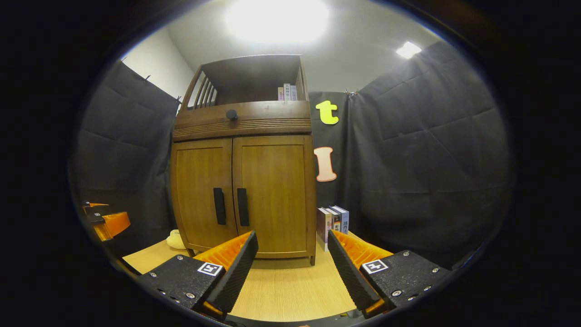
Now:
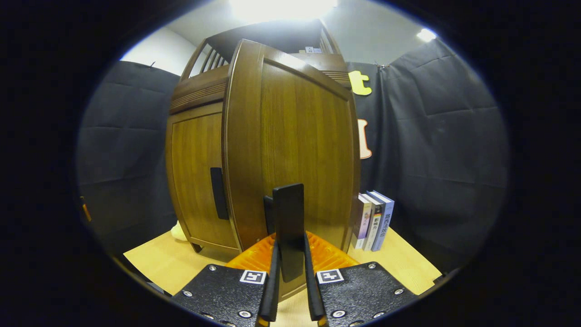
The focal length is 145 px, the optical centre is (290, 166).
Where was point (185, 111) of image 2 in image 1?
[189, 141]
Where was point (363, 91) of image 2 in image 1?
[331, 120]
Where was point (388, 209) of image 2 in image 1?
[344, 218]
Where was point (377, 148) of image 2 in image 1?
[342, 171]
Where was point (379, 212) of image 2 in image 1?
[338, 220]
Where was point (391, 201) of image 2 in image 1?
[346, 212]
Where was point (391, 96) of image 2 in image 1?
[354, 123]
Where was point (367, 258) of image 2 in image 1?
hidden
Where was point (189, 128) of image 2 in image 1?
[192, 156]
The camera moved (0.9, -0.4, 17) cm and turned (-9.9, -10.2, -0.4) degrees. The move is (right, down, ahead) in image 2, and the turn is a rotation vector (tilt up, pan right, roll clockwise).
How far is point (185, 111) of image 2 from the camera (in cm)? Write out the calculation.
Same point in image 1: (189, 141)
Lens distortion: too large to triangulate
Depth ≈ 33.1 cm
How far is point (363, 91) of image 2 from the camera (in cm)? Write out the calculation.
Same point in image 1: (331, 120)
Lens distortion: too large to triangulate
Depth ≈ 94.5 cm
